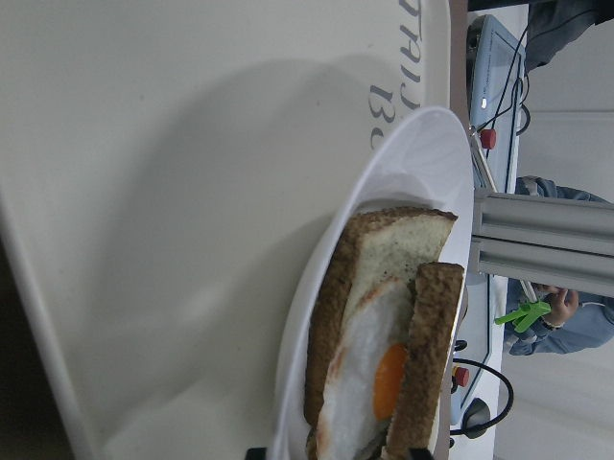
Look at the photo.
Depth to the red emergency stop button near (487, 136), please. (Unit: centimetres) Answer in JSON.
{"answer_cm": 62.3}

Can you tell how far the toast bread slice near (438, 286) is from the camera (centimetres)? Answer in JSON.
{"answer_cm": 19.5}

